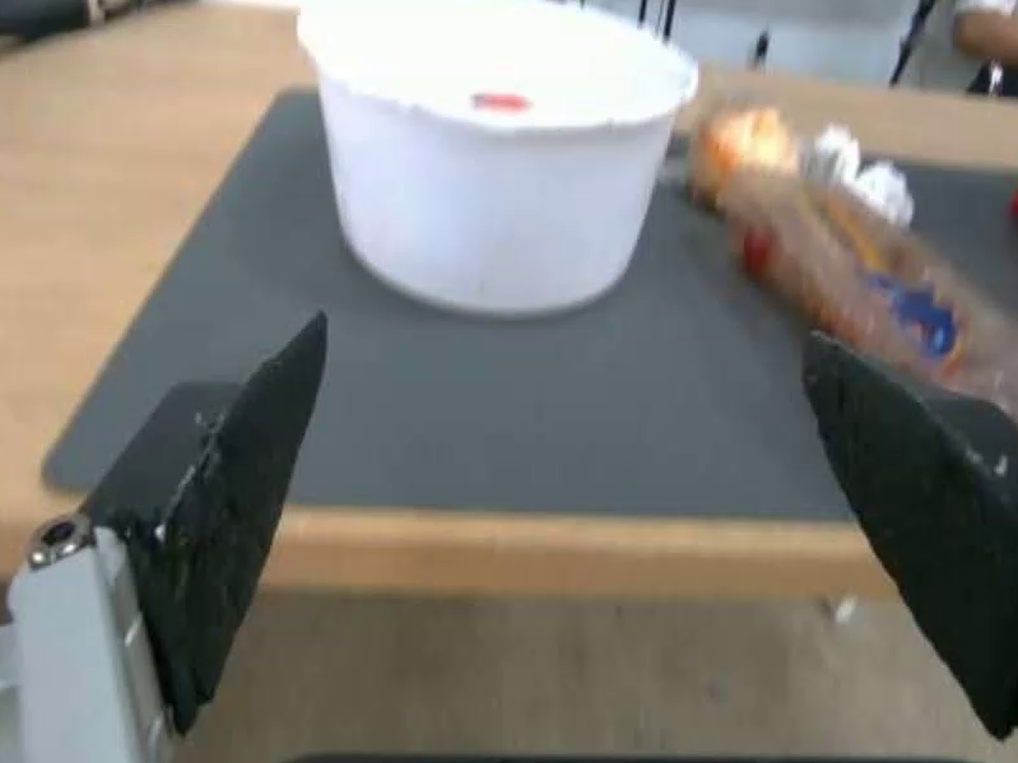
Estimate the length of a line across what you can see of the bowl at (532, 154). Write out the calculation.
Actual span ≈ 18.5 cm
Opposite edges: (324, 132), (660, 169)
Span in pixels = √((660 - 324)² + (169 - 132)²) = 338 px
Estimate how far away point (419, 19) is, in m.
0.449
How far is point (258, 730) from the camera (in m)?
1.040
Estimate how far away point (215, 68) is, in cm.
59.6
